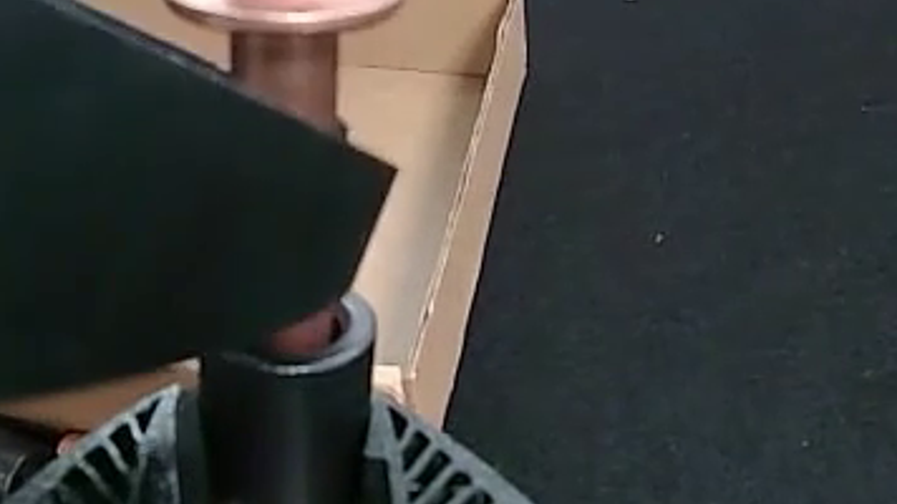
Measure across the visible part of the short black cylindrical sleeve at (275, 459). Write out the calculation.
Actual size ≈ 1.8 cm
Opposite edges: (207, 462), (363, 457)
Size in the image = √((363 - 207)² + (462 - 457)²) = 156 px
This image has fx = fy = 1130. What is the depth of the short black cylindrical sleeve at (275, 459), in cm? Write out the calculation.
Depth = focal length · actual size / size in the image = 1130 · 1.8 / 156 = 13.0 cm
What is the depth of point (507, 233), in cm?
32.6
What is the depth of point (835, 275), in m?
0.295
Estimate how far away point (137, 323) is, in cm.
9.0
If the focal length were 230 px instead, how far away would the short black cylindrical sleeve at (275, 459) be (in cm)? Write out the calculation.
Depth = focal length · actual size / size in the image = 230 · 1.8 / 156 = 2.7 cm
